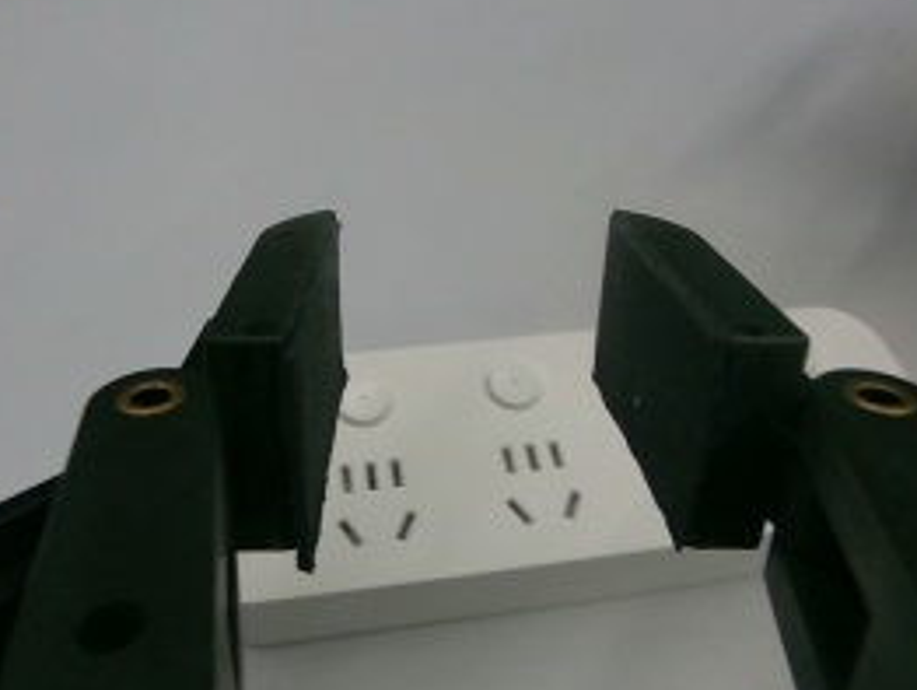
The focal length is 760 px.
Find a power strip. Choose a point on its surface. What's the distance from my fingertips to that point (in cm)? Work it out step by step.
Where the fingertips would meet: pixel (488, 322), depth ≈ 11.2 cm
Power strip: pixel (488, 516), depth ≈ 18.9 cm
Forward = object depth - fingertip depth = 18.9 - 11.2 = 7.7 cm
Right of the fingertips ≈ 0.7 cm
Down from the fingertips ≈ 5.0 cm
Distance = √(forward² + right² + down²) = √(7.7² + 0.7² + 5.0²) = 9.2 cm
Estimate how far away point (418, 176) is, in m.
0.312
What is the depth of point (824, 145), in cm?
33.3
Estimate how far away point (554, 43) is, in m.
0.376
